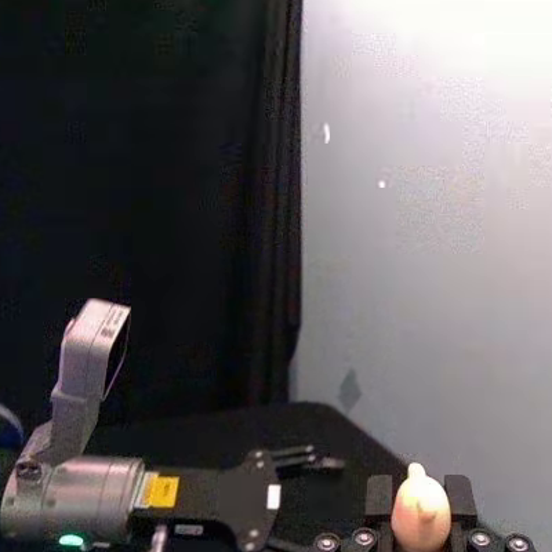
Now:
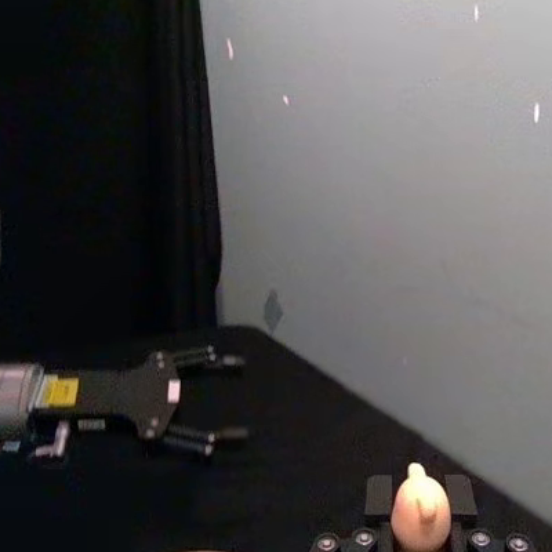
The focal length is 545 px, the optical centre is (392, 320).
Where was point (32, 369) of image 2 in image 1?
[135, 465]
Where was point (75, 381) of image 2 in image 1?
[175, 480]
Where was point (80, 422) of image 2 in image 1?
[178, 527]
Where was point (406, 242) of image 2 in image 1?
[505, 336]
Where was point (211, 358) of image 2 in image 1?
[310, 458]
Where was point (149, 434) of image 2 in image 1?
[249, 546]
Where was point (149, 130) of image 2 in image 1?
[241, 207]
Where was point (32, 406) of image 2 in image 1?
[132, 506]
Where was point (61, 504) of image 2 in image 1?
out of view
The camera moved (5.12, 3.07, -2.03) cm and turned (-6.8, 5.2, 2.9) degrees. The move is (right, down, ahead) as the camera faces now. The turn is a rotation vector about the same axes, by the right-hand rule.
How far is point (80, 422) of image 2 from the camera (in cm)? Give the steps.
In image 1: (178, 527)
Lens distortion: small
Corrected for the turn = (178, 527) rotated by (6.8, -5.2, -2.9) degrees = (138, 474)
Parallax in x = 138 − 80 = 58 px
Pixels from centre = 138 − 392 = -254 px
Depth = (focal length × move right − pixels from centre × move ahead) ÷ parallax = (545 × 5.12 − (-254) × (-2.03)) ÷ 58 = (2790.4 − 515.62) ÷ 58 = 2274.78 ÷ 58 = 39.2 cm
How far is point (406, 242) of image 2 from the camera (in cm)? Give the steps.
In image 1: (505, 336)
Lens distortion: small
Corrected for the turn = (505, 336) rotated by (6.8, -5.2, -2.9) degrees = (454, 267)
Parallax in x = 454 − 406 = 48 px
Pixels from centre = 454 − 392 = 62 px
Depth = (focal length × move right − pixels from centre × move ahead) ÷ parallax = (545 × 5.12 − 62 × (-2.03)) ÷ 48 = (2790.4 − (-125.86)) ÷ 48 = 2916.26 ÷ 48 = 60.8 cm
